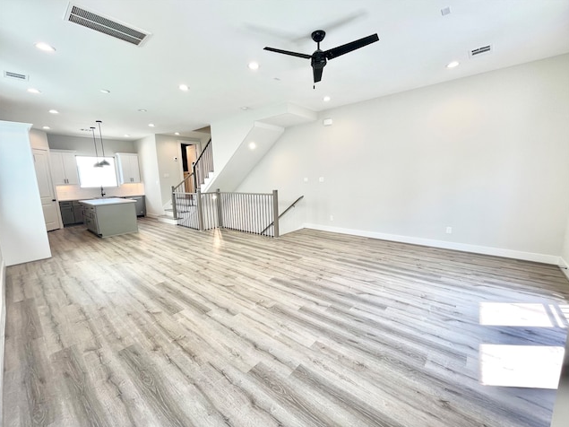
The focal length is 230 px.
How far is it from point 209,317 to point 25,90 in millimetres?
5276

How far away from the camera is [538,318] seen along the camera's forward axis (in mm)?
2420

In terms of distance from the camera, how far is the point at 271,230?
22.2 ft

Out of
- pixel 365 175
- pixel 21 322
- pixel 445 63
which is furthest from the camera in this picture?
pixel 365 175

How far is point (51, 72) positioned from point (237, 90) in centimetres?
277

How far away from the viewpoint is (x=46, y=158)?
7.04 m

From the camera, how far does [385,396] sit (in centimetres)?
159

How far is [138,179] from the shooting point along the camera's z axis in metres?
9.58

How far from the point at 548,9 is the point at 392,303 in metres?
3.52

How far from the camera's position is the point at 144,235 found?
6.31m

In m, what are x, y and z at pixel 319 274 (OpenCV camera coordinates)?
(0.53, 0.92, 3.52)

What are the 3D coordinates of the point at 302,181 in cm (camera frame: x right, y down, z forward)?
(50, -90, 657)

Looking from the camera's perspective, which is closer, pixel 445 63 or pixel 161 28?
pixel 161 28

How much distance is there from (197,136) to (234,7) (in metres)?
7.86

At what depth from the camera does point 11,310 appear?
8.90ft

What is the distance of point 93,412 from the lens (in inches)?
59.5

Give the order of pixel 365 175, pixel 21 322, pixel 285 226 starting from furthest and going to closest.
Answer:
1. pixel 285 226
2. pixel 365 175
3. pixel 21 322

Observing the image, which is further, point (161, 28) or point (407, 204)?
point (407, 204)

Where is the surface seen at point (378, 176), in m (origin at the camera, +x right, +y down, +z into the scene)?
(2.11, -0.84, 5.24)

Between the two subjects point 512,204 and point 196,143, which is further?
point 196,143

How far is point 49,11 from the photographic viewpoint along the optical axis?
2272mm

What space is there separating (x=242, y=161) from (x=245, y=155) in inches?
11.0

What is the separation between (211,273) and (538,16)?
5.10 metres
